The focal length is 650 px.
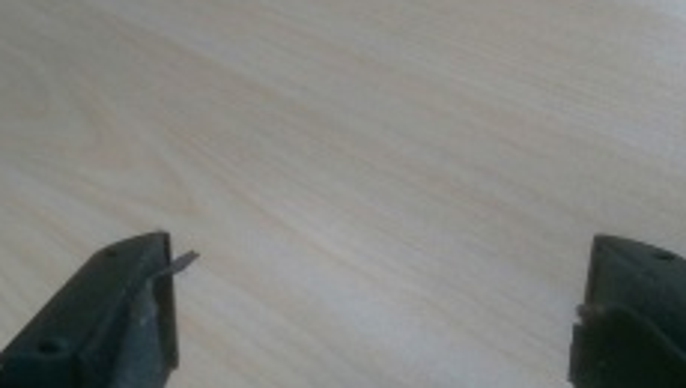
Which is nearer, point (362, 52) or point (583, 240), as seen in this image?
point (583, 240)

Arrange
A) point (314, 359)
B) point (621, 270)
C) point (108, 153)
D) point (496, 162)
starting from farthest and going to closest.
point (108, 153) → point (496, 162) → point (314, 359) → point (621, 270)

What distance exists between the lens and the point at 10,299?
6.72 inches

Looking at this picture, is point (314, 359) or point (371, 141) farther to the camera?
point (371, 141)

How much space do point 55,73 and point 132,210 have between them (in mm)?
76

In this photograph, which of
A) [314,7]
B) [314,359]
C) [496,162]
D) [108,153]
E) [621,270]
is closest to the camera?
[621,270]

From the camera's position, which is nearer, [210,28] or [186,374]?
[186,374]

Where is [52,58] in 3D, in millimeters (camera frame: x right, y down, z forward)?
(-105, -49, 232)

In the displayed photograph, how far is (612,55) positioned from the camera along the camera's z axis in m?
0.19

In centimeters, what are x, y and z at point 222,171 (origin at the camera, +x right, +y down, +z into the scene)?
(-3.5, -0.6, 18.7)

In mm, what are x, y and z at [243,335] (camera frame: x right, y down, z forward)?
(-24, 34, 154)

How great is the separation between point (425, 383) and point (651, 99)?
100 mm

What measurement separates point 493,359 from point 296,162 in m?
0.08

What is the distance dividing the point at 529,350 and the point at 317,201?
0.07 m

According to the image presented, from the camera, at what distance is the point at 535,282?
0.496ft

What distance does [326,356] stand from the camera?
0.485 feet

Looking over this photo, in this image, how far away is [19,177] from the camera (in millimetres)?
198

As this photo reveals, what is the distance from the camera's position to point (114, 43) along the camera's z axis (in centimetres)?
23.1

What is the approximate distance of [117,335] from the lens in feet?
0.24

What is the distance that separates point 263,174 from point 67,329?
116mm

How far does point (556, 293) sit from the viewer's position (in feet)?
0.49

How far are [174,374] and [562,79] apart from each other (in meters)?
0.13

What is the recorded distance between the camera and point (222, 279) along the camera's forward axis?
165 mm
